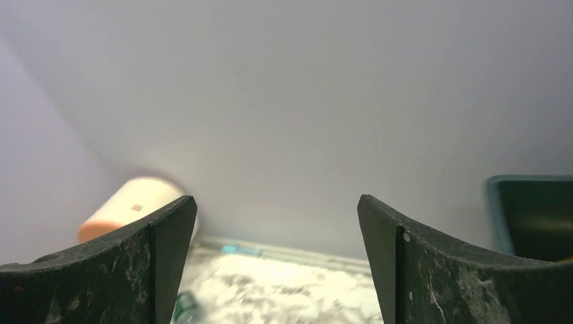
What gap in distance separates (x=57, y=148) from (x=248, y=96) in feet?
1.879

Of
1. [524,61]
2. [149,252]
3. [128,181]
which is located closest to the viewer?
[149,252]

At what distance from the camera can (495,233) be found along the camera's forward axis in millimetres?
317

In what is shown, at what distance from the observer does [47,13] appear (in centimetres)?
56.9

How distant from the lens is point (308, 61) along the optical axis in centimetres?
46.1

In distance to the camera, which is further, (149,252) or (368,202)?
(368,202)

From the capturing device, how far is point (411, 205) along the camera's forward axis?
0.573m

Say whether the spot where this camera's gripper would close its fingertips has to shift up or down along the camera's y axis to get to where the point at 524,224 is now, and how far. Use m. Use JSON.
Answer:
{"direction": "down", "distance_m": 0.062}

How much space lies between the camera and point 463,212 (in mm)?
544

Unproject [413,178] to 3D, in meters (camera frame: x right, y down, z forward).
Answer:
(0.229, 0.026, 0.533)

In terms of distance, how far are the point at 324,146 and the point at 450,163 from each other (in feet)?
0.711

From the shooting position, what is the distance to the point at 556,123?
402mm

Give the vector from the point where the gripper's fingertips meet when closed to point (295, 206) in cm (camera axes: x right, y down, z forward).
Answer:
(2.3, 8.0, 53.7)

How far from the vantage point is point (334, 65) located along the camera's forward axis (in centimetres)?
45.2

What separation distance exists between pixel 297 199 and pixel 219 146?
8.36 inches

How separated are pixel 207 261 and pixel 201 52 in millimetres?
568

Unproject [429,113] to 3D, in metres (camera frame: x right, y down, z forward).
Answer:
(0.218, -0.079, 0.451)

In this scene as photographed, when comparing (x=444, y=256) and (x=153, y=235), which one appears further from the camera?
(x=153, y=235)

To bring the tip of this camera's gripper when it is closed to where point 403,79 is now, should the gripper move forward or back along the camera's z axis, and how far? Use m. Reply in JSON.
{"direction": "forward", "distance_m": 0.284}

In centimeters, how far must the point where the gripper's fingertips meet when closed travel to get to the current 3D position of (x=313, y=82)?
36.8

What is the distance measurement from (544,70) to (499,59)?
0.178 ft

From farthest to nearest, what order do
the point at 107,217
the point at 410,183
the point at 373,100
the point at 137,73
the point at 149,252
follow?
the point at 107,217 → the point at 137,73 → the point at 410,183 → the point at 373,100 → the point at 149,252

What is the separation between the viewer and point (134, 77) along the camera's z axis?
0.603 meters

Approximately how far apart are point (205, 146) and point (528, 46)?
1.913 ft

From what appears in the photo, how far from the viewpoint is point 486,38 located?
1.216ft

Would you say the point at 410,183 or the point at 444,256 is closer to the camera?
the point at 444,256

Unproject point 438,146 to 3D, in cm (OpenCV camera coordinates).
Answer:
(24.7, -2.9, 48.1)
